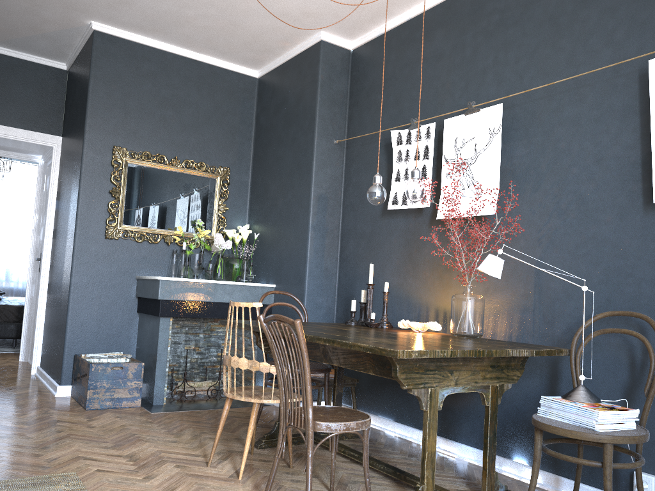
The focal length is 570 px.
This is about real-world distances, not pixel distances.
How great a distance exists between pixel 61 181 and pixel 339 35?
2.89m

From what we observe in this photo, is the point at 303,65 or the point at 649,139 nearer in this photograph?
the point at 649,139

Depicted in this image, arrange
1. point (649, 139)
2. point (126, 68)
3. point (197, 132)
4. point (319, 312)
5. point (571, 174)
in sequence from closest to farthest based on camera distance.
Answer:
point (649, 139) < point (571, 174) < point (319, 312) < point (126, 68) < point (197, 132)

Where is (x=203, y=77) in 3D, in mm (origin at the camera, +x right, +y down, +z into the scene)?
(-1129, -1611, 5145)

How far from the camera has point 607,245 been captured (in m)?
2.74

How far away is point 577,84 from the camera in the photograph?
116 inches

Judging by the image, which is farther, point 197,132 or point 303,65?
point 197,132

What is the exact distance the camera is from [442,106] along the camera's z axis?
377cm

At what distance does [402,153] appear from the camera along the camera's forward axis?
154 inches

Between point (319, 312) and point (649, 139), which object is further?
point (319, 312)

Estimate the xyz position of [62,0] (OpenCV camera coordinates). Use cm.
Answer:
(-200, -192, 428)

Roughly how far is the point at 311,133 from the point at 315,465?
102 inches

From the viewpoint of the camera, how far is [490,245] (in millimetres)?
3026

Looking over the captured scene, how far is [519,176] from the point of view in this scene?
10.5 feet

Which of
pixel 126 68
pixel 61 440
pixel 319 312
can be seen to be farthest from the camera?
pixel 126 68

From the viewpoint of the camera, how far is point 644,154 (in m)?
2.64

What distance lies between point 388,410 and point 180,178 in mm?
2663

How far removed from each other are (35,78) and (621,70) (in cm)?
503

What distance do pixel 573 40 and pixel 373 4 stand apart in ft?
5.17

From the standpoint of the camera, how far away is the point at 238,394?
289 centimetres

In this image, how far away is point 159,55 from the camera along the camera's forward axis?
4.92m

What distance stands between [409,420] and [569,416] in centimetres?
158

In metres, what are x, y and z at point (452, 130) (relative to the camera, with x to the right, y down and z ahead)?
(0.78, -0.78, 3.54)
